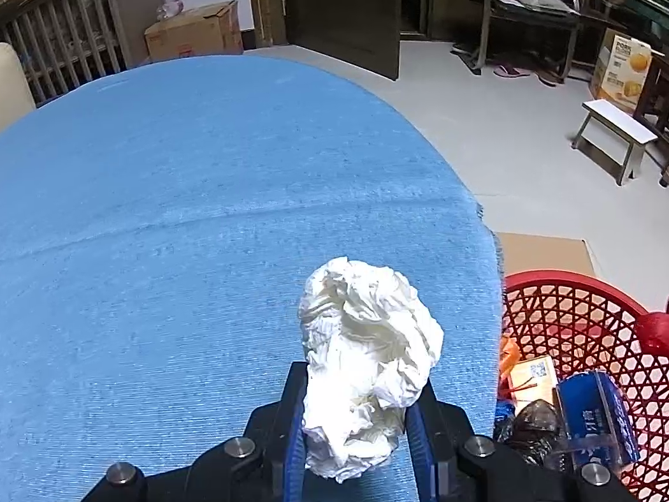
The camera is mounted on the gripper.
Q1. If the blue packet at (x=598, y=420) slid into the crumpled white tissue, which way would the crumpled white tissue get knocked from the camera's view, right or left?
A1. Left

Q2. Rebuilding this photo as paper cutout layers, should the blue packet at (x=598, y=420) be placed behind the crumpled white tissue?
A2. Yes

Q3. Suppose scene points in front of the lens get negative z values. Which object's z is the maximum of the two, the crumpled white tissue or the blue packet at (x=598, y=420)?
A3. The crumpled white tissue

Q4. If the crumpled white tissue and the blue packet at (x=598, y=420) got mixed up and traded places, where would the blue packet at (x=598, y=420) sit relative to the crumpled white tissue afterward, right or left?
A4. Left

